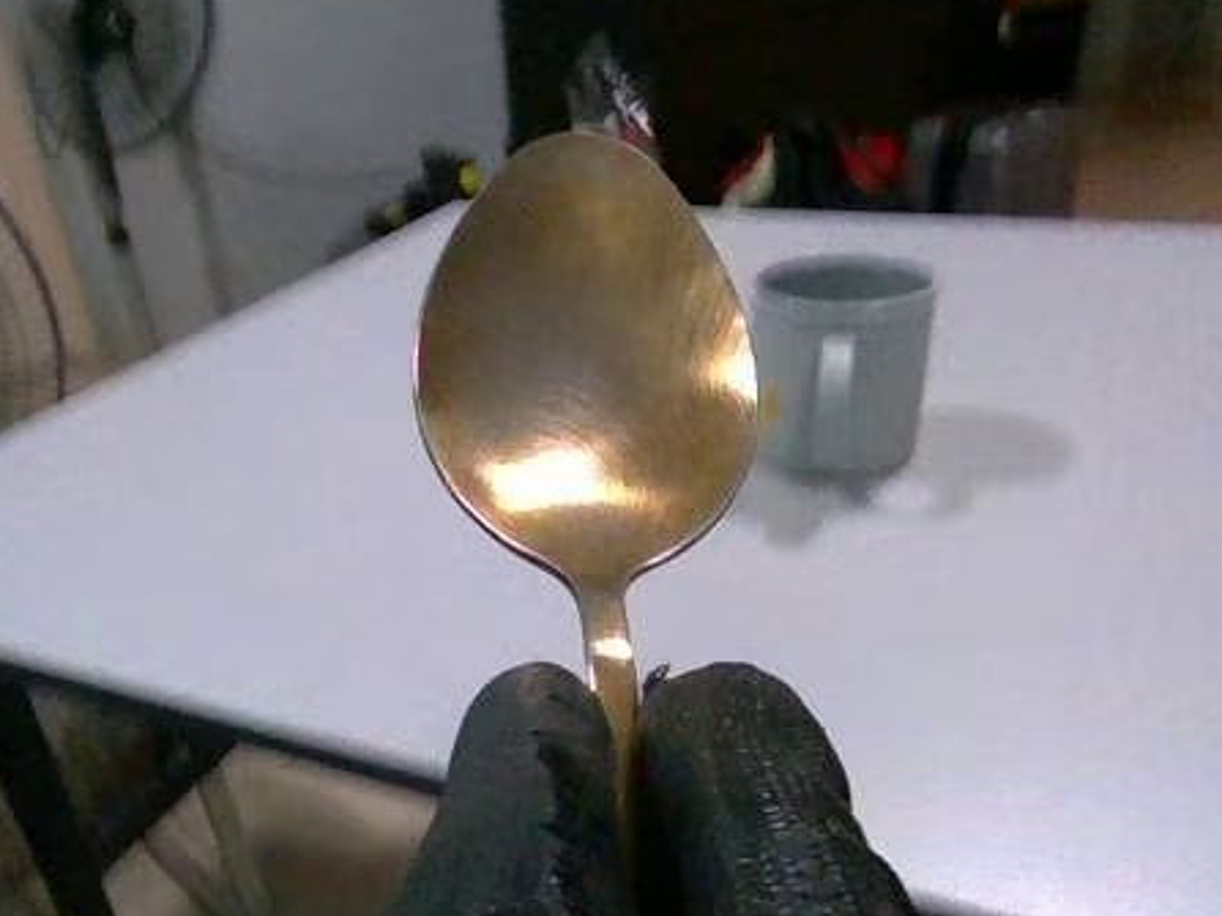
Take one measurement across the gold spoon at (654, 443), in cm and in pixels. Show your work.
Actual size: about 3.4 cm
Opposite edges: (494, 529), (755, 391)
Apparent size = sqrt((755 - 494)^2 + (529 - 391)^2) = 295 px
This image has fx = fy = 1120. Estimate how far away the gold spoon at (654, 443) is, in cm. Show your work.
Distance = focal length * actual size / apparent size = 1120 * 3.4 / 295 = 12.9 cm
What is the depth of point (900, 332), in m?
0.429
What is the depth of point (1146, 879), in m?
0.278
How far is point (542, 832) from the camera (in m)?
0.069
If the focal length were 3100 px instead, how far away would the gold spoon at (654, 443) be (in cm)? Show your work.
Distance = focal length * actual size / apparent size = 3100 * 3.4 / 295 = 35.7 cm
